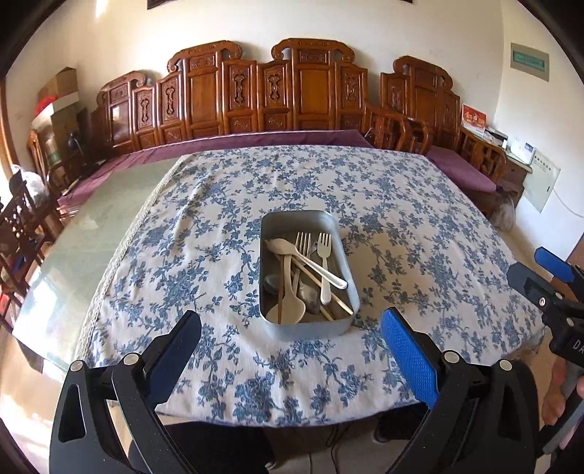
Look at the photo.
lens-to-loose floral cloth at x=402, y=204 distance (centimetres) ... 50.9
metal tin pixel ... x=308, y=330
